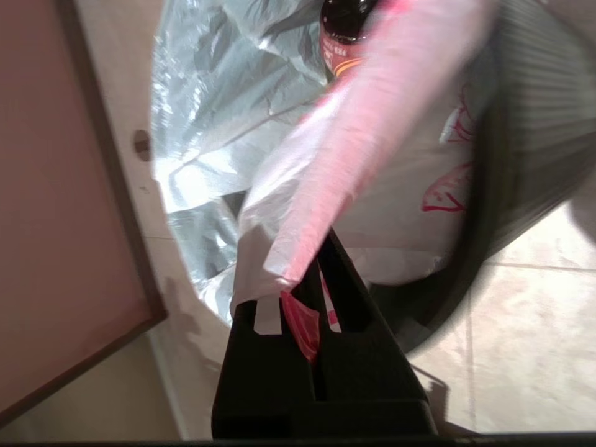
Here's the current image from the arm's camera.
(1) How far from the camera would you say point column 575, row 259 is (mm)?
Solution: Depth: 417 millimeters.
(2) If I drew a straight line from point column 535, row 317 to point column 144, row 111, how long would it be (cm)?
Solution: My estimate is 64.9 centimeters.
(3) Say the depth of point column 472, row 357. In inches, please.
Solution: Point column 472, row 357 sits about 19.8 inches away.
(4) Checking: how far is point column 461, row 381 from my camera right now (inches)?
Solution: That's 20.5 inches.
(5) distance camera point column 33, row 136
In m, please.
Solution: Somewhere near 0.629 meters.
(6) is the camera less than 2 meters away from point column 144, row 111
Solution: Yes.
